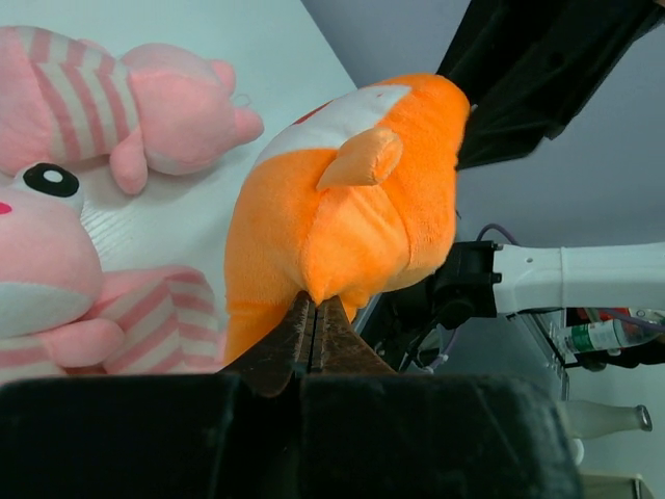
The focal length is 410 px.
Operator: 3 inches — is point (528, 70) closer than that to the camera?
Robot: No.
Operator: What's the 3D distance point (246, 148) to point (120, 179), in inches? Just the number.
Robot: 6.5
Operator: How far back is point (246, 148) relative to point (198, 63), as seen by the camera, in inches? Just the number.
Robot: 4.2
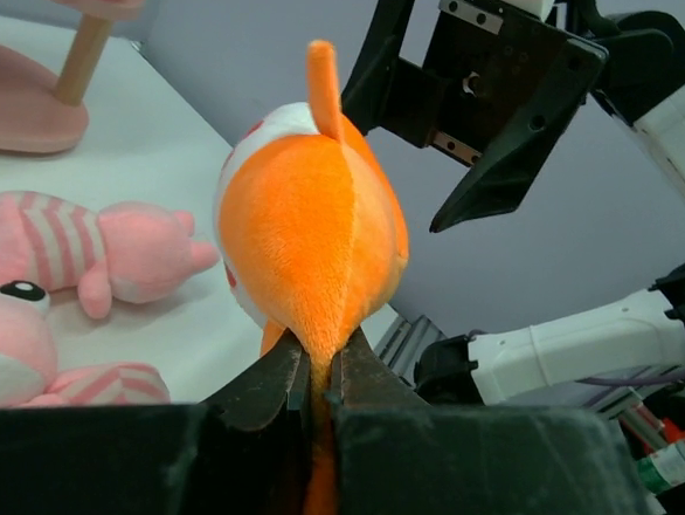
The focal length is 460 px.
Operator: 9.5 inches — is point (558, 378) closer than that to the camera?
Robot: No.
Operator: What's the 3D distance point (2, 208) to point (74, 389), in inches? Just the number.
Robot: 6.5
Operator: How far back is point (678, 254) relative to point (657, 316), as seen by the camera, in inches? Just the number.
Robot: 9.5
